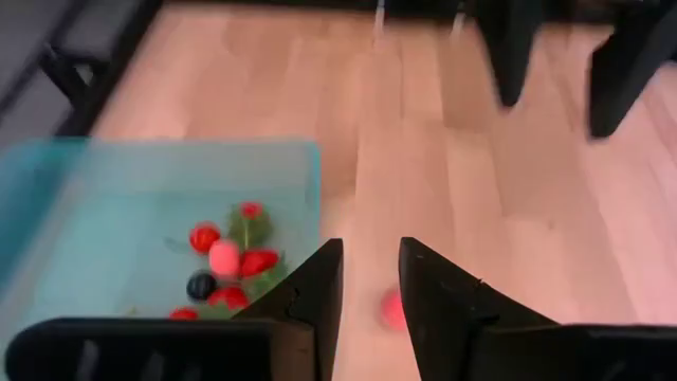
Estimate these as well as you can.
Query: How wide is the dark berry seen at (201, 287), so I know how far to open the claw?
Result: Around 2.3 cm
